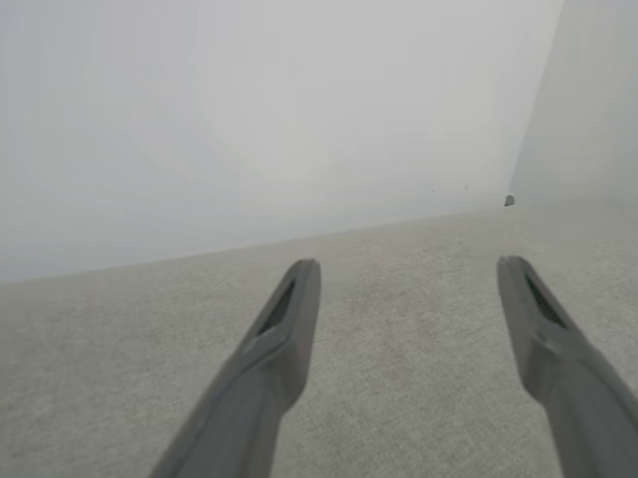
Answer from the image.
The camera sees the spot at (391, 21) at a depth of 45.7 cm.
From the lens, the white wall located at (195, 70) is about 42.5 cm away.
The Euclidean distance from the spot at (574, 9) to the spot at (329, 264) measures 50.3 cm.
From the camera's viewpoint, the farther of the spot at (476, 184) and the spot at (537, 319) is the spot at (476, 184).
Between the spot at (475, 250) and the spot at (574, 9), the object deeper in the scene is the spot at (574, 9).
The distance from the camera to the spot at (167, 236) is 50.1 cm.
